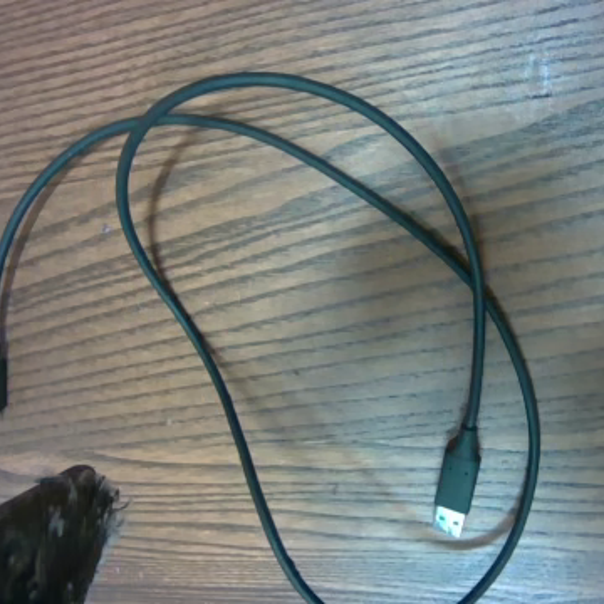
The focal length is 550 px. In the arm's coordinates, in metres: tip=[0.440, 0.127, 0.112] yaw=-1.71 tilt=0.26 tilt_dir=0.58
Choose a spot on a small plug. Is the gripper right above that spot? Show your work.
Small plug: pixel (462, 460)
Going straight down, the gripper lands at: (439, 321)
Gap right in the image ≈ 0.012 m
Gap up in the image ≈ -0.055 m
Image right, in the arm's axes = (cos(yaw), sin(yaw)) = (cos(-1.71), sin(-1.71)) = (-0.139, -0.990)
Image up, in the arm's axes = (-sin(yaw), cos(yaw)) = (0.990, -0.139)
Move = gap right × image right + gap up × image up = 0.012 × (-0.139, -0.990) + (-0.055) × (0.990, -0.139) = (-0.056, -0.004) m
New position = tip + move = (0.440, 0.127) + (-0.056, -0.004) = (0.384, 0.123) m
Distance to move = √((-0.056)² + (-0.004)²) = 0.056 m
Lined up (within 0.02 m)? 0.056 ≥ 0.02, so no
